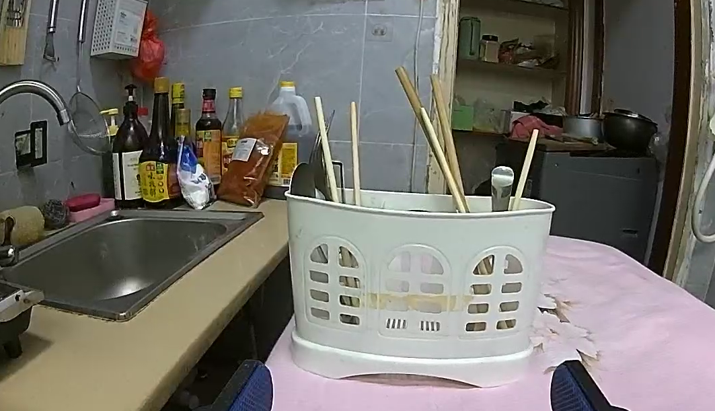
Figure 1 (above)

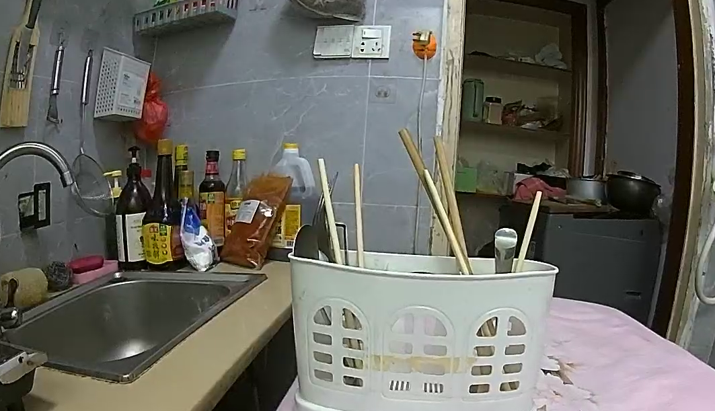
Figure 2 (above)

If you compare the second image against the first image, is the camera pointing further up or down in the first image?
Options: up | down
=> down
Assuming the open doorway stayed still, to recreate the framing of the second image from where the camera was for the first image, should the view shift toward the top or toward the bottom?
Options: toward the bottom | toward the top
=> toward the top
